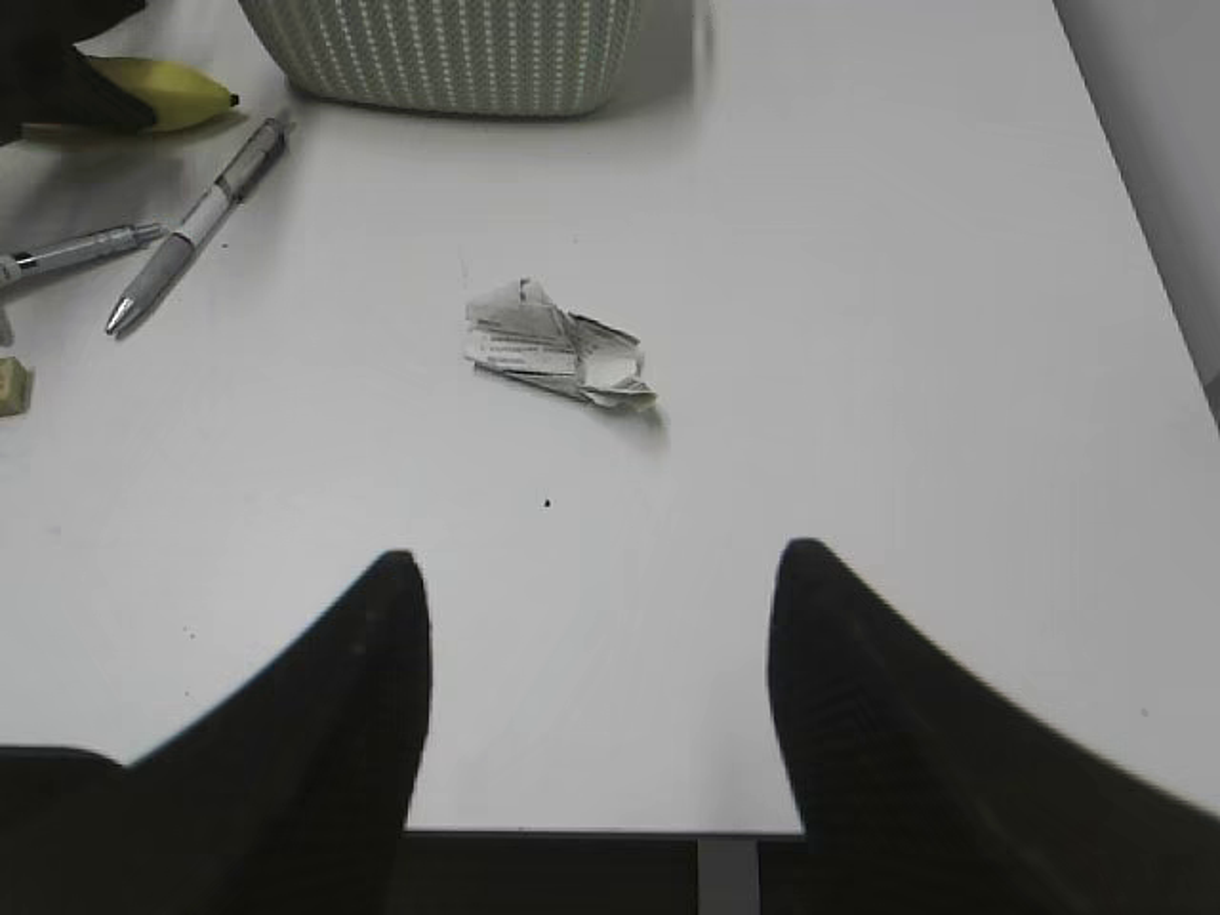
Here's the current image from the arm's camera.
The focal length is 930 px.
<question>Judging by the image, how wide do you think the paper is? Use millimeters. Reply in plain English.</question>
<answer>Looks like 33 millimetres.</answer>
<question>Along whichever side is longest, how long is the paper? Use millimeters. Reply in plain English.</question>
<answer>I'd guess 77 millimetres.</answer>
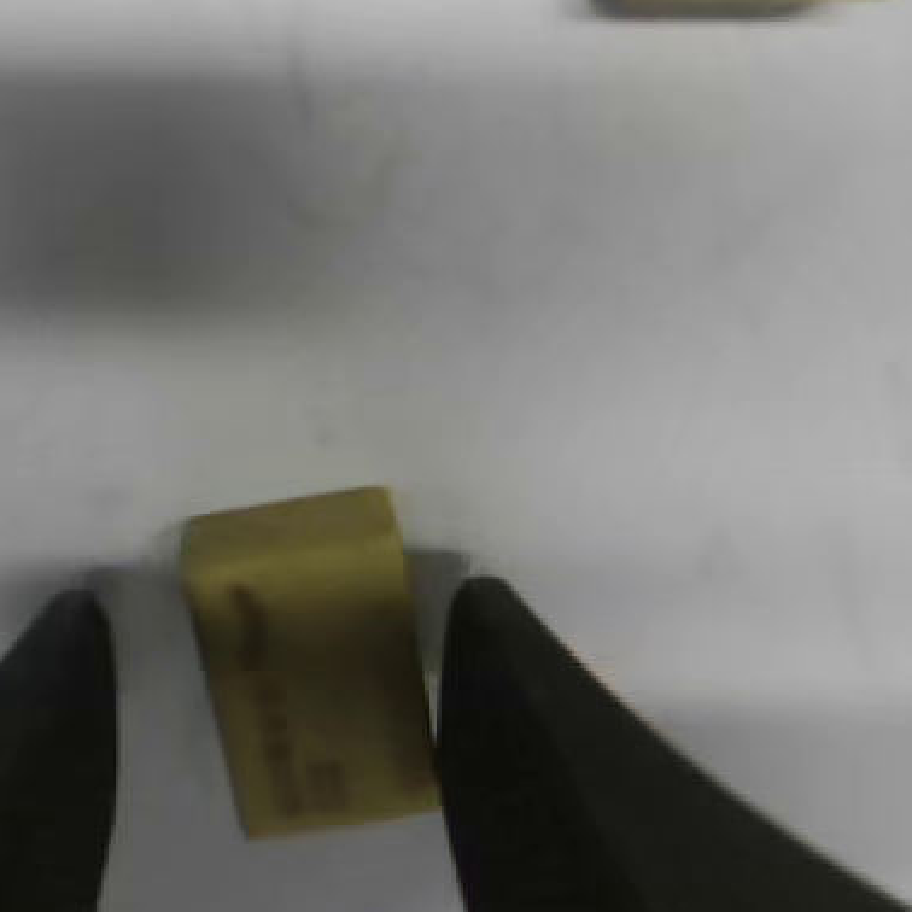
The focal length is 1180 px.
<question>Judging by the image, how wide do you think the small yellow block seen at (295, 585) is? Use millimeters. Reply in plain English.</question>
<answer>Looks like 20 millimetres.</answer>
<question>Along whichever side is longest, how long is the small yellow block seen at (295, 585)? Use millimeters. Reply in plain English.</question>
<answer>I'd guess 33 millimetres.</answer>
